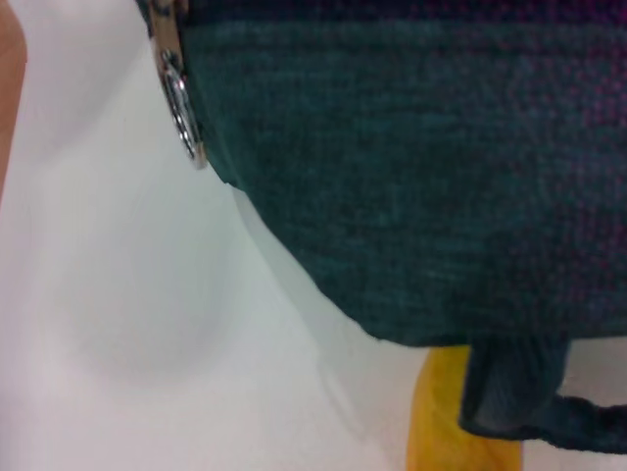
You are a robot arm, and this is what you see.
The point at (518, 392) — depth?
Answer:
About 0.10 m.
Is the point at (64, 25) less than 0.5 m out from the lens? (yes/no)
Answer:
yes
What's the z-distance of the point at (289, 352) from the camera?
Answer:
Close to 0.24 m.
